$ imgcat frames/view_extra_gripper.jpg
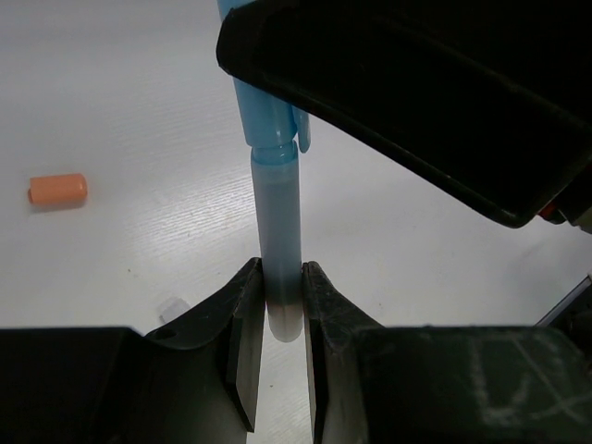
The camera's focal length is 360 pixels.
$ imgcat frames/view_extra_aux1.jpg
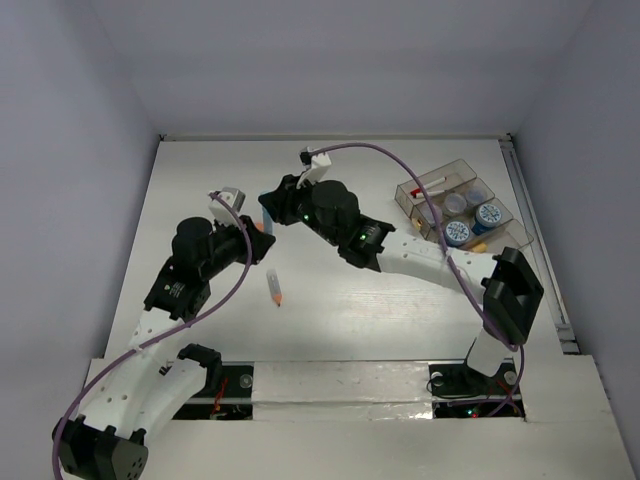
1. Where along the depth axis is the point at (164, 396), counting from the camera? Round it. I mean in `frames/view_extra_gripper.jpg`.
4 centimeters
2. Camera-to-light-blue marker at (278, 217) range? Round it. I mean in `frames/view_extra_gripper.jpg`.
11 centimeters
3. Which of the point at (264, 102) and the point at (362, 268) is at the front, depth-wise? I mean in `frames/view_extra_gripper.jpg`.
the point at (264, 102)
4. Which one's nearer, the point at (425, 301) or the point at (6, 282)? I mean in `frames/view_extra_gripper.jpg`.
the point at (6, 282)
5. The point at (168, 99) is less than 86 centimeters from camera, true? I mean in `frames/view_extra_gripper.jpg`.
yes
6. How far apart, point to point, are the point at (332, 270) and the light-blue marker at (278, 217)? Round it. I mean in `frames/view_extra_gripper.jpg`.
29 centimeters
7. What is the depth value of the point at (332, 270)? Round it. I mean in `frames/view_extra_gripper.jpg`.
40 centimeters
